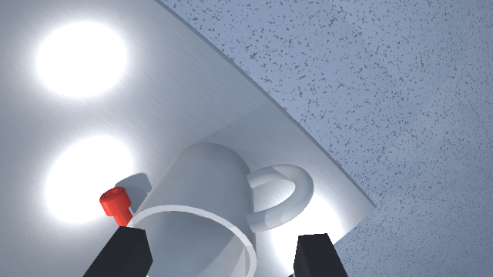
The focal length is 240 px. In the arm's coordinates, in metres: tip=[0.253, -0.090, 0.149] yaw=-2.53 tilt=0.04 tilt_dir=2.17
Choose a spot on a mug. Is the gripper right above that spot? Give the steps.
Mug: at (217, 198)
Going straight down, the gripper lands at: (230, 172)
Error right in the image ≈ -0.002 m
Error up in the image ≈ 0.018 m (measured parallel to the ground, though from here the point appears below the landing spot)
Image right, in the arm's axes = (cos(yaw), sin(yaw)) = (cos(-2.53), sin(-2.53)) = (-0.819, -0.574)
Image up, in the arm's axes = (-sin(yaw), cos(yaw)) = (0.574, -0.819)
Move = error right × image right + error up × image up = -0.002 × (-0.819, -0.574) + 0.018 × (0.574, -0.819) = (0.012, -0.014) m
Target = tip + move = (0.253, -0.090) + (0.012, -0.014) = (0.265, -0.104) m
Distance to move = √(0.012² + (-0.014)²) = 0.018 m
Lined up (within 0.02 m)? 0.018 < 0.02, so yes
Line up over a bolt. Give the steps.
Bolt: at (117, 205)
Going straight down, the gripper lands at: (230, 172)
Error right in the image ≈ -0.088 m
Error up in the image ≈ -0.025 m
Image right, in the arm's axes = (cos(yaw), sin(yaw)) = (cos(-2.53), sin(-2.53)) = (-0.819, -0.574)
Image up, in the arm's axes = (-sin(yaw), cos(yaw)) = (0.574, -0.819)
Move = error right × image right + error up × image up = -0.088 × (-0.819, -0.574) + (-0.025) × (0.574, -0.819) = (0.058, 0.071) m
Target = tip + move = (0.253, -0.090) + (0.058, 0.071) = (0.311, -0.019) m
Distance to move = √(0.058² + 0.071²) = 0.092 m
Lined up to begin with (within 0.02 m)? 0.092 ≥ 0.02, so no
